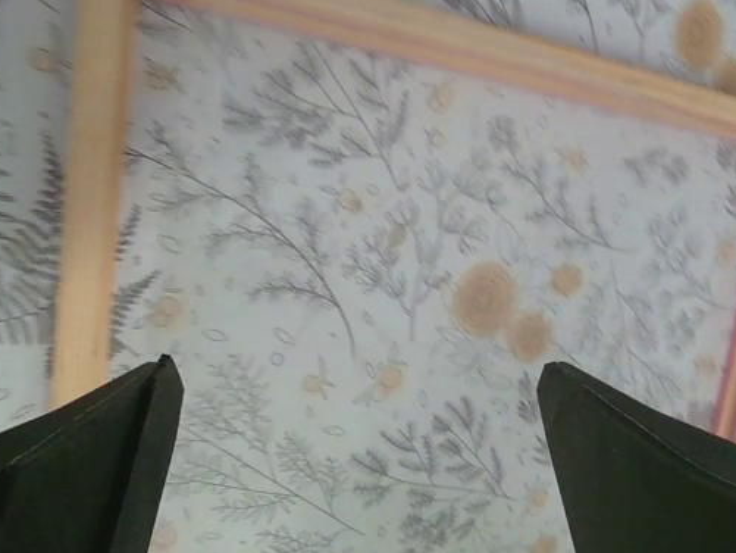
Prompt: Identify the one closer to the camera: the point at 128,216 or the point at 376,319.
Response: the point at 128,216

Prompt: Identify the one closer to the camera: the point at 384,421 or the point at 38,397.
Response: the point at 38,397

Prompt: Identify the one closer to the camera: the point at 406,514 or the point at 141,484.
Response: the point at 141,484

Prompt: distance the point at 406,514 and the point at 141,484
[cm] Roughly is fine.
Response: 25 cm

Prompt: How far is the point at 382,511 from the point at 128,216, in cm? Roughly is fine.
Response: 20 cm

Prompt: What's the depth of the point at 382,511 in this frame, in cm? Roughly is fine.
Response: 34 cm

